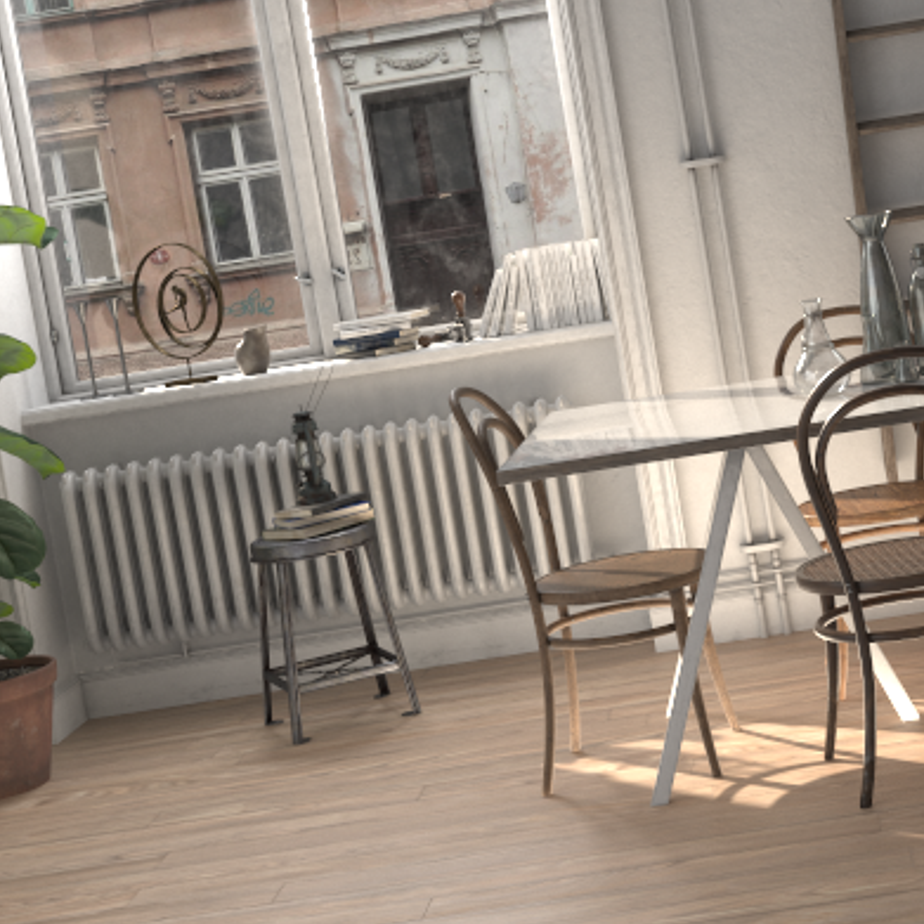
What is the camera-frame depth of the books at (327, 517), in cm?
575.7
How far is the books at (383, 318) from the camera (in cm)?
627.3
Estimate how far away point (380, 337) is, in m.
6.256
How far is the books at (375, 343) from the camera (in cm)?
627.1
